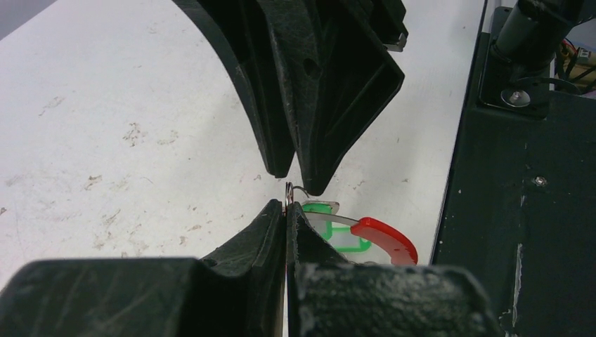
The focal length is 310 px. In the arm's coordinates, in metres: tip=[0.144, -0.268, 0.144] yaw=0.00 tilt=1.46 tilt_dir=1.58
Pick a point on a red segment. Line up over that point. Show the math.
Red segment: pixel (371, 229)
Spot straight below the gripper: (300, 277)
Offset right in the image ≈ 0.045 m
Offset up in the image ≈ -0.003 m
Image right, in the arm's axes = (cos(yaw), sin(yaw)) = (cos(0.00), sin(0.00)) = (1.000, 0.000)
Image up, in the arm's axes = (-sin(yaw), cos(yaw)) = (0.000, 1.000)
Move = offset right × image right + offset up × image up = 0.045 × (1.000, 0.000) + (-0.003) × (0.000, 1.000) = (0.045, -0.003) m
New position = tip + move = (0.144, -0.268) + (0.045, -0.003) = (0.189, -0.271) m
Length of the move = √(0.045² + (-0.003)²) = 0.045 m
Lined up before the move (within 0.02 m)? 0.045 ≥ 0.02, so no
